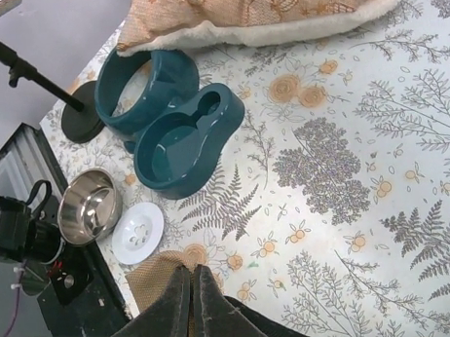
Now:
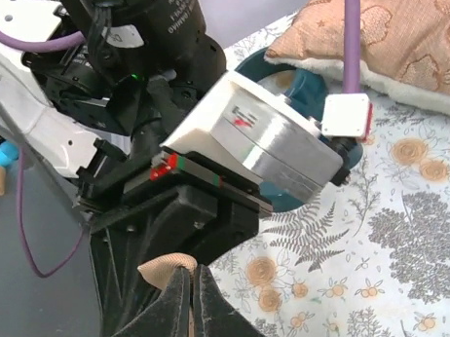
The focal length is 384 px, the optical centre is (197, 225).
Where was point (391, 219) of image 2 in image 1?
[291, 158]
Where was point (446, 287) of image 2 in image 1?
[362, 201]
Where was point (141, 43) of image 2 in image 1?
moved
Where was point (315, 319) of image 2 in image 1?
[258, 284]
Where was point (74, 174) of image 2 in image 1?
out of view
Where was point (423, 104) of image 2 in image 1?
[277, 39]
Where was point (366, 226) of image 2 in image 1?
[272, 174]
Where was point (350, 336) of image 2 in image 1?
[295, 286]
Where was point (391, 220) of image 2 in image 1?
[291, 159]
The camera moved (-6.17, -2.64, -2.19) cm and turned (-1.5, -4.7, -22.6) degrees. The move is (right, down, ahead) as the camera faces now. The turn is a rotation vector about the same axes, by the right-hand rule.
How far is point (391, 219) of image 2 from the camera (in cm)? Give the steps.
Match in image 1: (291, 158)
Lens distortion: small
With the camera's turn undone = (291, 158) rotated by (1.5, 4.7, 22.6) degrees = (346, 195)
Disparity in x = 346 - 391 = -45 px
Pixels from centre = 346 - 197 = 149 px
Depth = (focal length * move right - pixels from centre * move ahead) / disparity = (384 * (-6.17) - 149 * (-2.19)) / (-45) = (-2369.28 - (-326.31)) / (-45) = -2042.97 / (-45) = 45.4 cm
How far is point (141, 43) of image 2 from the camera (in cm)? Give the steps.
Match in image 1: it moved, so can't triangulate
Estimated depth: about 20.3 cm
